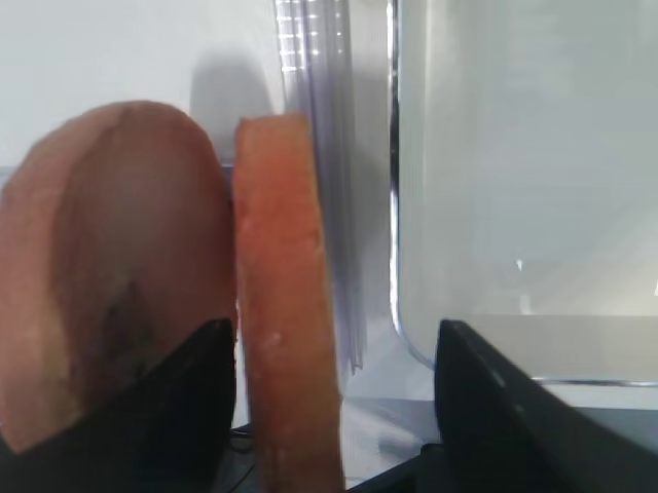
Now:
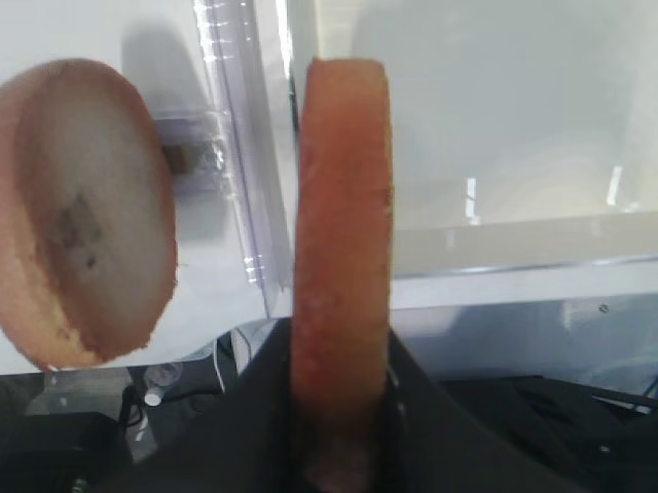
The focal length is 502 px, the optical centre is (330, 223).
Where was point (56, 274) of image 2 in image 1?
[93, 400]
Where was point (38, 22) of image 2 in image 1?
[96, 47]
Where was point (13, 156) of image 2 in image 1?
[50, 243]
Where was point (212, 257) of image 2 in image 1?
hidden
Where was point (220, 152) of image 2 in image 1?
hidden
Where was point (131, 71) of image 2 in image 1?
[198, 109]
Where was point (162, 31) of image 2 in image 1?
[239, 64]
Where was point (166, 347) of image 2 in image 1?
hidden
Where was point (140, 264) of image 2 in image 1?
hidden
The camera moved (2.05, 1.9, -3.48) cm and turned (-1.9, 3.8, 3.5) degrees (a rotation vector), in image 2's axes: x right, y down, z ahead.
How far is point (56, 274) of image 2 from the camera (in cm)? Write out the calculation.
Same point in image 1: (93, 400)
Lens distortion: small
With the camera's turn undone = (93, 400) rotated by (1.9, -3.8, -3.5) degrees = (65, 402)
Disparity in y = 402 − 274 = 128 px
Pixels from centre = 402 − 223 = 179 px
Depth = (focal length × move down − pixels from centre × move ahead) / disparity = (502 × 1.9 − 179 × (-3.48)) / 128 = (953.8 − (-622.92)) / 128 = 1576.72 / 128 = 12.3 cm
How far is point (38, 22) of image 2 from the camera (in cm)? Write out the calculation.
Same point in image 1: (96, 47)
Lens distortion: small
With the camera's turn undone = (96, 47) rotated by (1.9, -3.8, -3.5) degrees = (39, 38)
Disparity in y = 38 − 22 = 16 px
Pixels from centre = 38 − 223 = -185 px
Depth = (focal length × move down − pixels from centre × move ahead) / disparity = (502 × 1.9 − (-185) × (-3.48)) / 16 = (953.8 − 643.8) / 16 = 310 / 16 = 19.4 cm
